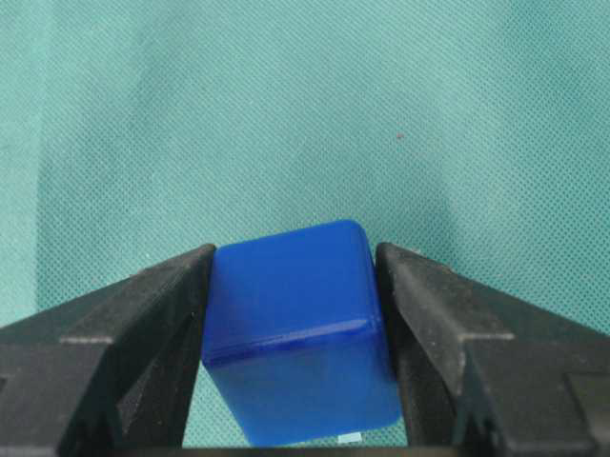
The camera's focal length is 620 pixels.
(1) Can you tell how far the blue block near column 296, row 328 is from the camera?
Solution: 12.9cm
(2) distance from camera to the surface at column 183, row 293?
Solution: 12.3cm
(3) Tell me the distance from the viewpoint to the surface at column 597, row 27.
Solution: 20.1cm
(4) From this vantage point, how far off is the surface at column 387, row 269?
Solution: 14.1cm
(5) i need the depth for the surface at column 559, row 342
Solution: 8.8cm
